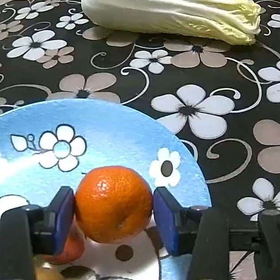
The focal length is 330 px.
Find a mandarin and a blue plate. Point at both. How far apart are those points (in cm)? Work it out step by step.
Mandarin: pixel (112, 204), depth ≈ 13.1 cm
Blue plate: pixel (0, 151), depth ≈ 25.3 cm
Gap across the image ≈ 9.0 cm
Depth gap = 25.3 - 13.1 = 12.2 cm
Straight-line distance = sqrt(gap across the image^2 + depth gap^2) = sqrt(9.0^2 + 12.2^2) = 15.2 cm
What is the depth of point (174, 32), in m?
0.358
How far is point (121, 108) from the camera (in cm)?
23.9
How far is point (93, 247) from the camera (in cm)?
19.2
